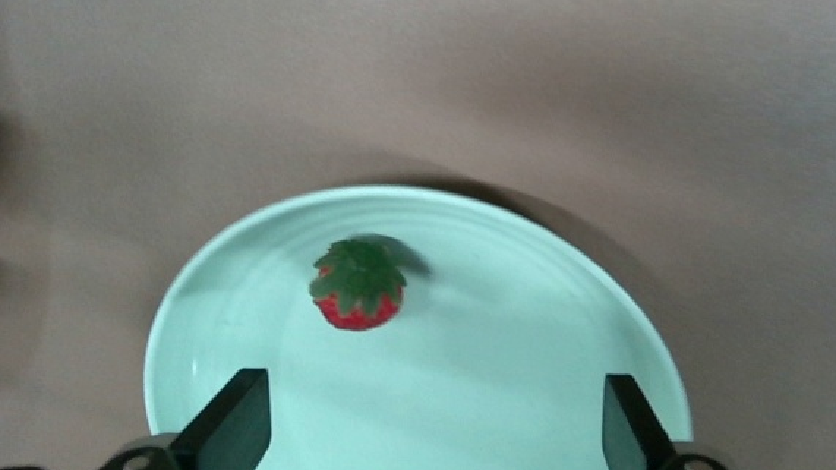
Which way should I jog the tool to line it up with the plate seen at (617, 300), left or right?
right
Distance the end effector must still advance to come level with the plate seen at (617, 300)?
~0.6 in
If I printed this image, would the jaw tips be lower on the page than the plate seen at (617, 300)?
yes
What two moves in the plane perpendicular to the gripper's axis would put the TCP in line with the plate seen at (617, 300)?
2.2 in to the right / 1.1 in up
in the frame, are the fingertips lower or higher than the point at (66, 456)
higher
